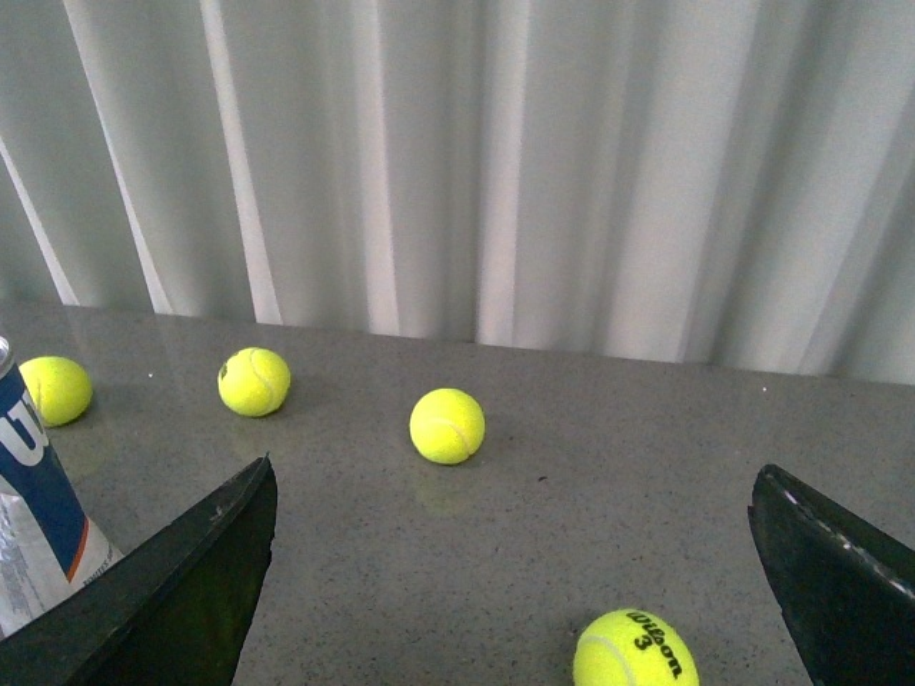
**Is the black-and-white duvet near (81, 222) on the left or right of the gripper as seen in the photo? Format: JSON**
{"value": null}

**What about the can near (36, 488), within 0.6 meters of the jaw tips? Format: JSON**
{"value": true}

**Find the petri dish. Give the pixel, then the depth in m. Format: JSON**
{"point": null, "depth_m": null}

